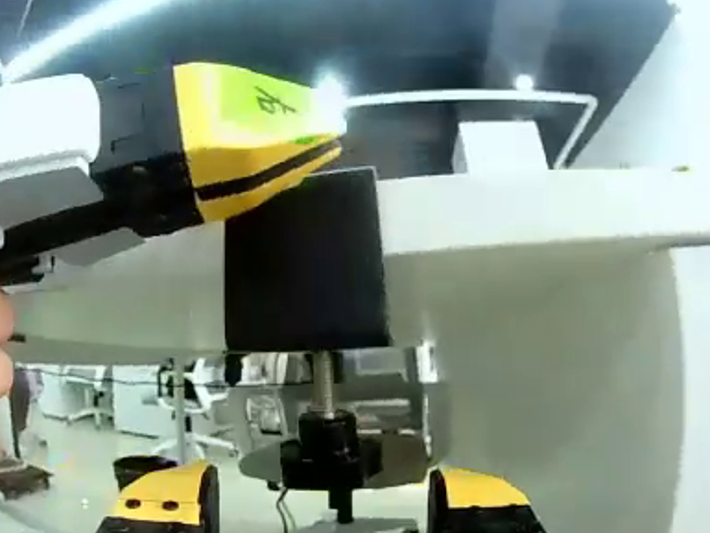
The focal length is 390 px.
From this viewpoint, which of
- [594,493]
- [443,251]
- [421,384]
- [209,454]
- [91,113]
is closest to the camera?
[91,113]

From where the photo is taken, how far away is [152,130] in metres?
0.076

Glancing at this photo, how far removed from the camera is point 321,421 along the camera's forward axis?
0.125 metres

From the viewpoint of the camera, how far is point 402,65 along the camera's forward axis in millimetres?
2848

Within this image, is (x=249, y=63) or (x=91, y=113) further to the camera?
(x=249, y=63)

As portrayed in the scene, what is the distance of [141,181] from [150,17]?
9.400 ft

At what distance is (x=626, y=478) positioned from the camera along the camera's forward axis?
127 mm

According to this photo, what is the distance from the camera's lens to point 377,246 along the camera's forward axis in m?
0.116

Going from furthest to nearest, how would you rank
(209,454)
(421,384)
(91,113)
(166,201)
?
(209,454) > (421,384) > (166,201) > (91,113)

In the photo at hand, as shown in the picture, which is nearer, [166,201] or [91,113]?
[91,113]

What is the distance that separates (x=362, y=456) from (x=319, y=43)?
3.000m

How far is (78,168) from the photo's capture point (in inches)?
2.60

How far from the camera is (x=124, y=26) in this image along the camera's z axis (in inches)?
78.05

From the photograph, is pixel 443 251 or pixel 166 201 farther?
pixel 443 251

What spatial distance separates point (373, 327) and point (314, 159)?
0.172 ft

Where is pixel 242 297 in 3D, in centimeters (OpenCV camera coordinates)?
(-3.5, 1.0, 11.7)

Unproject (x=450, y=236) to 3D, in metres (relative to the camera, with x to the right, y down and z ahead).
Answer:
(0.030, -0.009, 0.118)

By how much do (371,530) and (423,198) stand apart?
128.4cm

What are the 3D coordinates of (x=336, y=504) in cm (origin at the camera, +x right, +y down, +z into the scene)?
(-4.4, 68.5, 97.4)

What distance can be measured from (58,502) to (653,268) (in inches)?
77.14

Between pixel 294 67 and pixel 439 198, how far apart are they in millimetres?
3116

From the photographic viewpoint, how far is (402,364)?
1270 mm

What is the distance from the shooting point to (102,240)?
0.100 m
